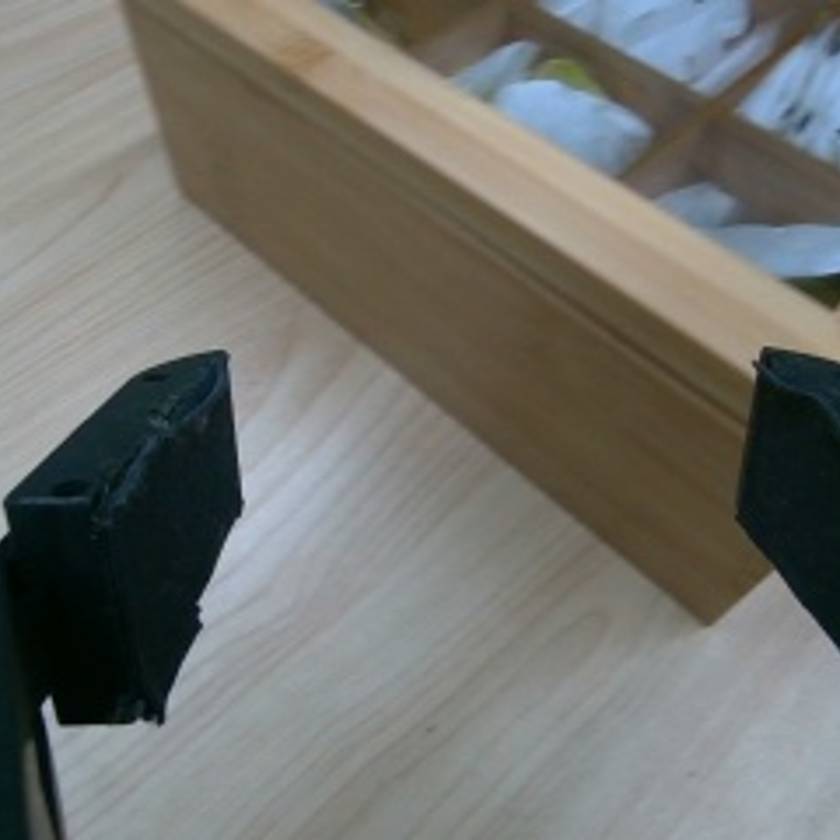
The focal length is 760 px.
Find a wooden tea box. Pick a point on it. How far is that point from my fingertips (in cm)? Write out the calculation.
Where the fingertips would meet: at (510, 463), depth: about 11.2 cm
Wooden tea box: at (572, 320), depth: about 15.7 cm
Ahead = object depth - fingertip depth = 15.7 - 11.2 = 4.5 cm
Right of the fingertips: about 1.7 cm
Down from the fingertips: about -2.7 cm
Distance = sqrt(ahead^2 + right^2 + down^2) = sqrt(4.5^2 + 1.7^2 + (-2.7)^2) = 5.5 cm
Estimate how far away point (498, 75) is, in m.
0.200
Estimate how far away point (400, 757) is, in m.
0.176
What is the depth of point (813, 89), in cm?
19.7
